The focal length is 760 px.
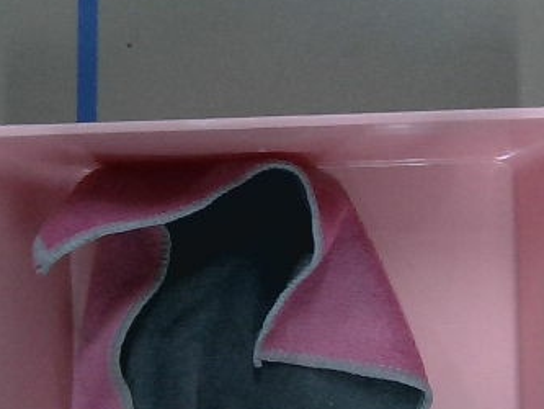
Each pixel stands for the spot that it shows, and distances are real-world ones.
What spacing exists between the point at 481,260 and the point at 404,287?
0.132ft

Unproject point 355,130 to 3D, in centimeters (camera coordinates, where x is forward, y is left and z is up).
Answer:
(29.3, -3.2, 2.9)

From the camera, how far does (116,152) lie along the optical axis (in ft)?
1.062

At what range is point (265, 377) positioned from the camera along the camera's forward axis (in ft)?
1.217

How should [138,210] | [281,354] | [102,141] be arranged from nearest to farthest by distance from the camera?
[102,141] → [138,210] → [281,354]

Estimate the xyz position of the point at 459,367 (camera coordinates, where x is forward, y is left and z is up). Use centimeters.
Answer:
(36.8, -9.4, -8.1)

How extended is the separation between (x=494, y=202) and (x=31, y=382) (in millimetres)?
231

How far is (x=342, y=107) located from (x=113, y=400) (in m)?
0.181

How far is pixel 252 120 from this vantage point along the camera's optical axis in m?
0.283

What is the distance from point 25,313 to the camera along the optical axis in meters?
0.336

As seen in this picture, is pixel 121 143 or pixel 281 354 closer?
pixel 121 143

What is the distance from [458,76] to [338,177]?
78 millimetres

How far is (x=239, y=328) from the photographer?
373 mm

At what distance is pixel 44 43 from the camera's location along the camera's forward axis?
0.394 metres

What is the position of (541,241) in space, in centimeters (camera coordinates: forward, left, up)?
(33.1, -12.1, -1.6)

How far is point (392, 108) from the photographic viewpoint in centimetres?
37.7

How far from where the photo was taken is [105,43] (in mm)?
391

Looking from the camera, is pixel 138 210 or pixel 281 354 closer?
pixel 138 210

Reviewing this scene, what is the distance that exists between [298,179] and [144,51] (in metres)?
0.107

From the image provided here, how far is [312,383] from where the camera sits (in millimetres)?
368

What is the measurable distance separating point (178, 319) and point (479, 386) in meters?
0.153

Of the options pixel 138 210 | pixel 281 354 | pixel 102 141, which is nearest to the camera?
pixel 102 141

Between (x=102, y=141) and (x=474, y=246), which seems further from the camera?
(x=474, y=246)
